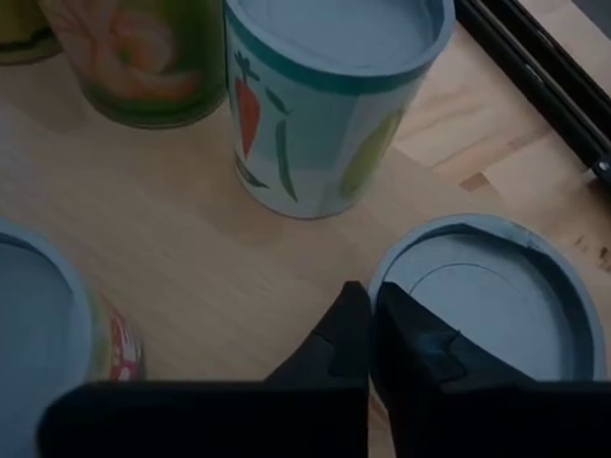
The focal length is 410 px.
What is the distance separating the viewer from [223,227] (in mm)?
169

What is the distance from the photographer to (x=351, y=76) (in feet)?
0.330

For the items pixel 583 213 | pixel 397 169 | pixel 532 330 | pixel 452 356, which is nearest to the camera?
pixel 452 356

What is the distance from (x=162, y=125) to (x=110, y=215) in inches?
1.75

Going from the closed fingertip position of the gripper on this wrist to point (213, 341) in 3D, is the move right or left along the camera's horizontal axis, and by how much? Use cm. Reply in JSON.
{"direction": "left", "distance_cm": 5.2}

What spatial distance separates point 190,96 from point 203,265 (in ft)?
0.225

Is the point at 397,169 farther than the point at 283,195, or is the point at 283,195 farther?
the point at 397,169

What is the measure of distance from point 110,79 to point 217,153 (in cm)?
4.7

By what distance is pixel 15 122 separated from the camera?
0.574 feet

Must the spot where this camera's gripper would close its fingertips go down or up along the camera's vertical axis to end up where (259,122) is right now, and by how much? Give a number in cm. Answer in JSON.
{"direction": "up", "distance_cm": 5.3}

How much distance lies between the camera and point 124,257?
0.159 meters

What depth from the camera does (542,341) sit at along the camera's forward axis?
111mm

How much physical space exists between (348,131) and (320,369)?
0.078 metres

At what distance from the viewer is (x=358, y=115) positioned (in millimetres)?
114

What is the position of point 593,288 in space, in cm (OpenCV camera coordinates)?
(13.6, 2.8, 18.2)

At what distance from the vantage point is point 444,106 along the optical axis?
0.409 metres

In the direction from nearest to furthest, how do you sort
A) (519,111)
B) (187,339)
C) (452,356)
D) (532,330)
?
1. (452,356)
2. (532,330)
3. (187,339)
4. (519,111)

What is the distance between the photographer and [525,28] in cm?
46.1

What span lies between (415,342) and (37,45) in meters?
0.200

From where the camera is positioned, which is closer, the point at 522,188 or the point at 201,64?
the point at 201,64

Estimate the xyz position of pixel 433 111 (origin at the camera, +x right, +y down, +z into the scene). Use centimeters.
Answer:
(12.8, -11.8, 40.3)

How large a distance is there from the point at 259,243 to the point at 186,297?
34 mm

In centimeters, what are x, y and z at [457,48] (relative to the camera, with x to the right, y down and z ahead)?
(17.1, -20.2, 45.0)

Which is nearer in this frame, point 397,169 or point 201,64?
point 201,64

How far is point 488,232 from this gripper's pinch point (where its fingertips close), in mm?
39

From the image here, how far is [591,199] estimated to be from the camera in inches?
15.24

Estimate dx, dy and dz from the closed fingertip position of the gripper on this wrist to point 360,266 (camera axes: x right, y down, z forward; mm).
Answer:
(4, -5, 62)
